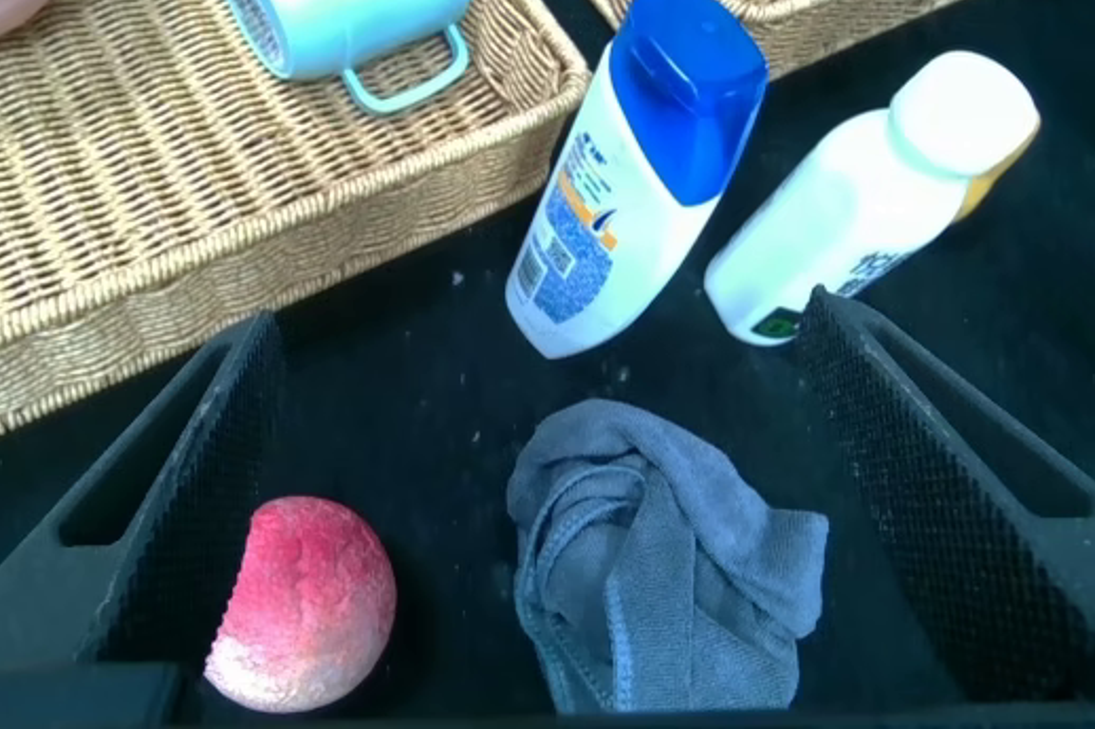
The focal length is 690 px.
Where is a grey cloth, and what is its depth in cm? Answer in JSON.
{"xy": [671, 571], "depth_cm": 22.4}
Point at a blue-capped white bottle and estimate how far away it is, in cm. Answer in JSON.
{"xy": [664, 119], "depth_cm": 19.0}
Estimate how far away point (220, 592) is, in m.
0.093
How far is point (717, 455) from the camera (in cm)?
25.5
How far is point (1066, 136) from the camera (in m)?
0.458
